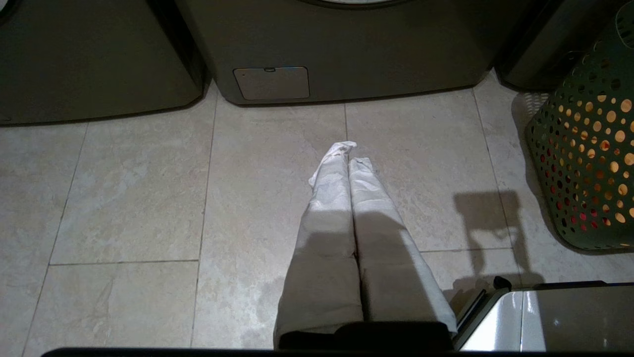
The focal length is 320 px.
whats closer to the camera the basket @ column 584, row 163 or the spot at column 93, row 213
basket @ column 584, row 163
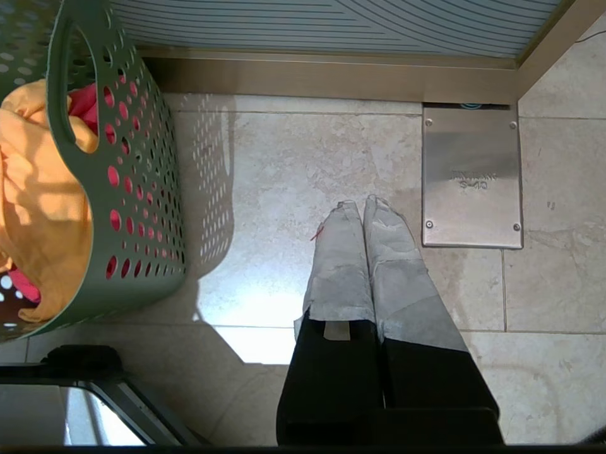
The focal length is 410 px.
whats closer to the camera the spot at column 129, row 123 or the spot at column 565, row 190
spot at column 129, row 123
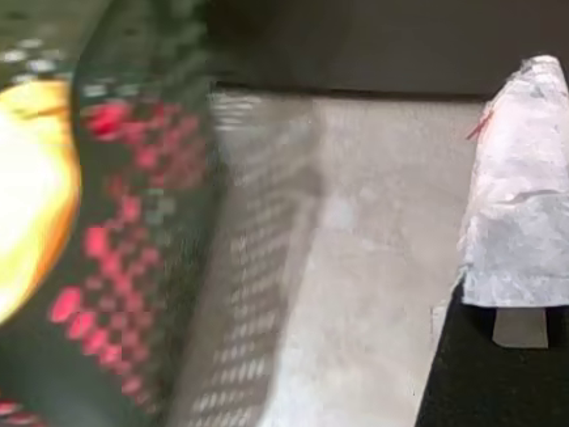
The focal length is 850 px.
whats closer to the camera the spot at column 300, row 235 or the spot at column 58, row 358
spot at column 58, row 358
